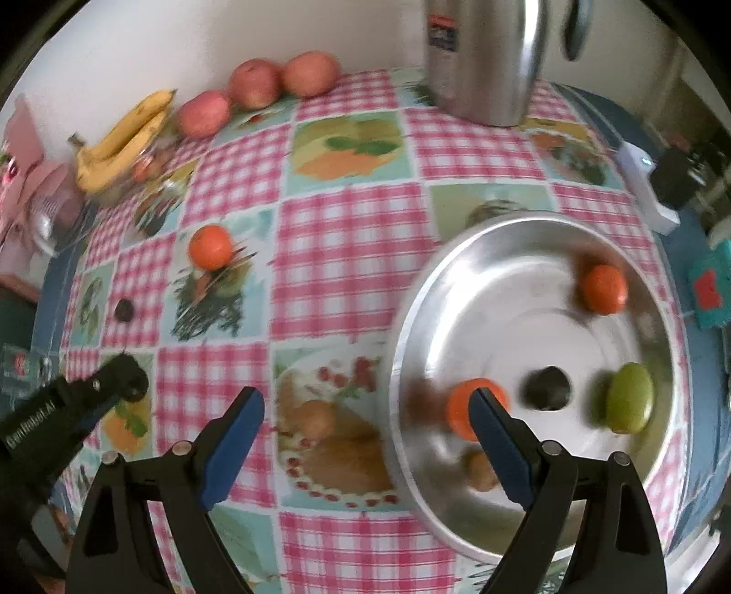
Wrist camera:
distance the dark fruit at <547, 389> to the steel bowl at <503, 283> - 78 millimetres
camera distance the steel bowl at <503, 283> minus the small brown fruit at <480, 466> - 45 millimetres
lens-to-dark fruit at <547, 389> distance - 139 millimetres
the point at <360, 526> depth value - 148 millimetres
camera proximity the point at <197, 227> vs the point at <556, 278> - the point at <556, 278>
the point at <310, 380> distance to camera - 182 millimetres
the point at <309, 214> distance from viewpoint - 219 millimetres
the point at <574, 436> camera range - 142 millimetres
